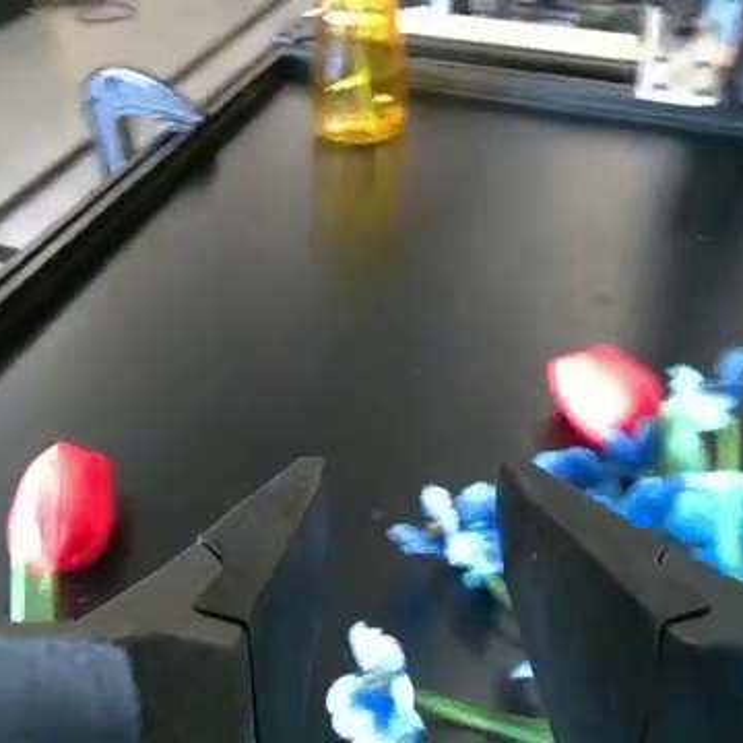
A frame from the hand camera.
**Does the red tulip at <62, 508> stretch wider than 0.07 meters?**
no

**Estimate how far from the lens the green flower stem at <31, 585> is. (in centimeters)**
approx. 22.2 centimeters

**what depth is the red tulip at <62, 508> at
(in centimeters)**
approx. 23.1 centimeters

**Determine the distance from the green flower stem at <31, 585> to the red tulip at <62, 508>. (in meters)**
approx. 0.026 meters

